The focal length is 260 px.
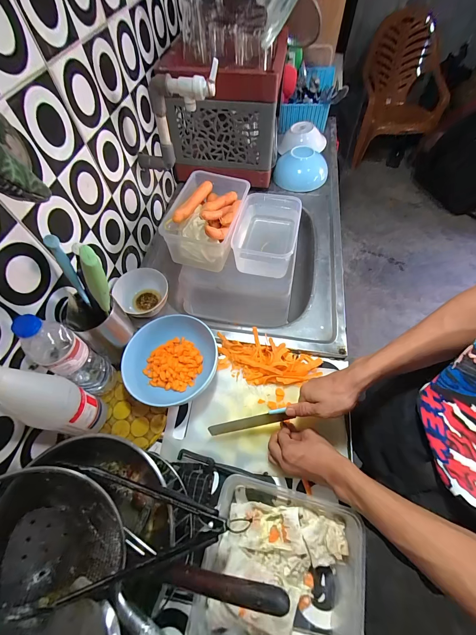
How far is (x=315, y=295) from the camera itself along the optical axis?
2.032 feet

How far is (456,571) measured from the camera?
244 mm

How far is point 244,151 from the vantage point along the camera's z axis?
28.00 inches

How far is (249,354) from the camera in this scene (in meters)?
0.54

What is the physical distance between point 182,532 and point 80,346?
0.31 metres

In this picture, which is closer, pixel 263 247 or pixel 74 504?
pixel 74 504

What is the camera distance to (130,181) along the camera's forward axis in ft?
1.88

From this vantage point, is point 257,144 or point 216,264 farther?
point 257,144

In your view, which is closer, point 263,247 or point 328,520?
point 328,520

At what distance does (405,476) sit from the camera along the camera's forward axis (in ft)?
1.13

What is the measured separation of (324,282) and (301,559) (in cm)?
50.9

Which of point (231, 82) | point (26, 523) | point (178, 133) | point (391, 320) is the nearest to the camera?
point (26, 523)

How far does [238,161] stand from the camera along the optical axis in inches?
28.88

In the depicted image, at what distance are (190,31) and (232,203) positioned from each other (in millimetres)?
357

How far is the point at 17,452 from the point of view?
1.255 feet

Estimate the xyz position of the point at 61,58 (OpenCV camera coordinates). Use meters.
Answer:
(-0.244, -0.360, 0.365)

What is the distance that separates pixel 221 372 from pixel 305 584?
334 mm

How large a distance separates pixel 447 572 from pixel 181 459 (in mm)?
355

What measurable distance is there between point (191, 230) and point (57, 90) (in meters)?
0.29

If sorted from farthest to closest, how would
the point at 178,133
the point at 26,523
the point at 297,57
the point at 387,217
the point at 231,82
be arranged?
the point at 387,217
the point at 297,57
the point at 178,133
the point at 231,82
the point at 26,523

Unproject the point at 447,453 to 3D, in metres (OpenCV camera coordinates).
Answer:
(0.237, 0.153, 0.296)

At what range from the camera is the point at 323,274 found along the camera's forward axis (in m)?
0.64

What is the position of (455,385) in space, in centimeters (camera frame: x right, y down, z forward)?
(25.2, 7.9, 30.5)
